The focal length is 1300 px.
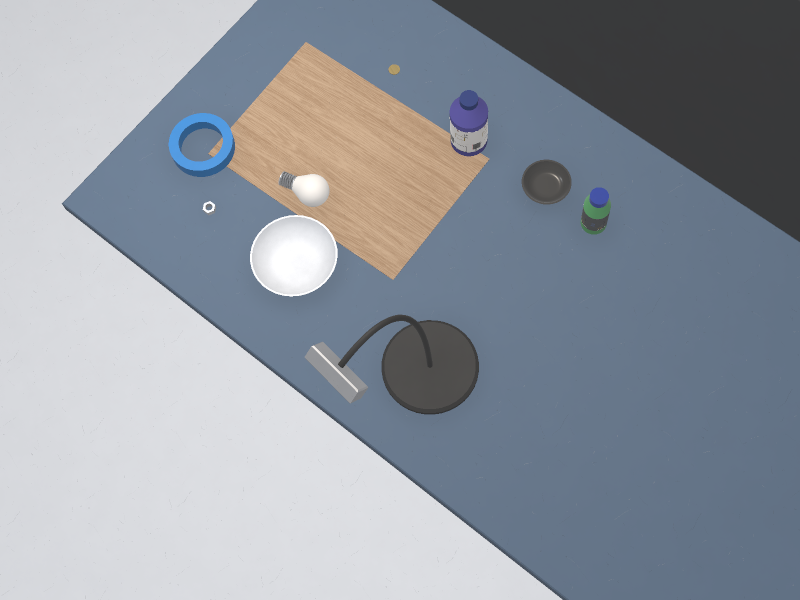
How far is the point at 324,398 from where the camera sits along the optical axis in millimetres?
2056

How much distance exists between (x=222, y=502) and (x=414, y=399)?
34.26 inches

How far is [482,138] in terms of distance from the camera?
2.153m

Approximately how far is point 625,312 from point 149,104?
148.8 centimetres

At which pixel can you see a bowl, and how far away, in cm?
[546, 182], 216.6 cm

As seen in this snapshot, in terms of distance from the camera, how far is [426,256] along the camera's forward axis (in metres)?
2.134

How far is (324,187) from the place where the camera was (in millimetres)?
2138

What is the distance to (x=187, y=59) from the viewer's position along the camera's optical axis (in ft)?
10.317

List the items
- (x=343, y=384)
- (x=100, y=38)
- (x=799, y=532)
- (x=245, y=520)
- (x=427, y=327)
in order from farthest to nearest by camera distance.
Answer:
(x=100, y=38) → (x=245, y=520) → (x=427, y=327) → (x=799, y=532) → (x=343, y=384)

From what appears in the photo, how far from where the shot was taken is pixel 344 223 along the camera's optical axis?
2161mm

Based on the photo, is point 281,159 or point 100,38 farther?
point 100,38

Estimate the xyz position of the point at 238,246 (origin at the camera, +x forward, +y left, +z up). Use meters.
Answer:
(2.158, 0.269, 0.089)

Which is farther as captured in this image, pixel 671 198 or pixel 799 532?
pixel 671 198

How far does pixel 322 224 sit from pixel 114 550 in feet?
3.300

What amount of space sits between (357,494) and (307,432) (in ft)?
0.575

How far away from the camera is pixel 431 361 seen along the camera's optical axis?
202.2 centimetres

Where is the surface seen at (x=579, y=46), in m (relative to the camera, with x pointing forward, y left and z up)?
(2.452, -0.340, 0.480)

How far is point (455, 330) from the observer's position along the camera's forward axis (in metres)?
2.067
